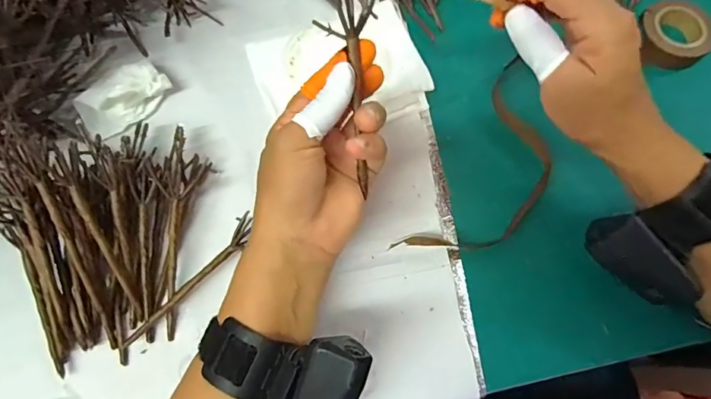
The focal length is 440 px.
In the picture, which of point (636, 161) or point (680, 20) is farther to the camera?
point (680, 20)

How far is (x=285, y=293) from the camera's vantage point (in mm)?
249

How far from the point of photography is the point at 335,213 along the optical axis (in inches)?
10.25

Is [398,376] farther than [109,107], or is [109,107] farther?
[109,107]

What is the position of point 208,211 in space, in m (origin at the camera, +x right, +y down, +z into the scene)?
(-0.114, 0.009, 0.340)

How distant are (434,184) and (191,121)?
20.4 cm

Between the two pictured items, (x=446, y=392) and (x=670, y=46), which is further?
(x=670, y=46)

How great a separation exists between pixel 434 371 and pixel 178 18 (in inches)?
14.15

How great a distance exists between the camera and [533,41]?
0.260 metres

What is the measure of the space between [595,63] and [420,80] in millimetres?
148

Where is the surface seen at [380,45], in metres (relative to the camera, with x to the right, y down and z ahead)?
(0.022, -0.137, 0.387)

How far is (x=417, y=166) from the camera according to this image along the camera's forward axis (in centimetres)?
34.8

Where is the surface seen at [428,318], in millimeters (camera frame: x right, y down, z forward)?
(52, 86, 314)

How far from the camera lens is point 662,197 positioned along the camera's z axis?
263 millimetres

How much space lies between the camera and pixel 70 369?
0.977ft

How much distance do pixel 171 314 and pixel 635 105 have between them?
32.3 centimetres

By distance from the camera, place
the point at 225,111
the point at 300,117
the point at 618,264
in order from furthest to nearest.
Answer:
the point at 225,111 > the point at 618,264 > the point at 300,117

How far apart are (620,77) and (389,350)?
22.3 centimetres

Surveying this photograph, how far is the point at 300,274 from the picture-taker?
25.2 centimetres

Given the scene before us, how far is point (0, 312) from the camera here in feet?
1.080

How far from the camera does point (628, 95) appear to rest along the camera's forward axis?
0.245 meters

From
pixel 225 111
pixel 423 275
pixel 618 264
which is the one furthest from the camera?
pixel 225 111

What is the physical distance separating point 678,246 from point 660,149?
63 mm
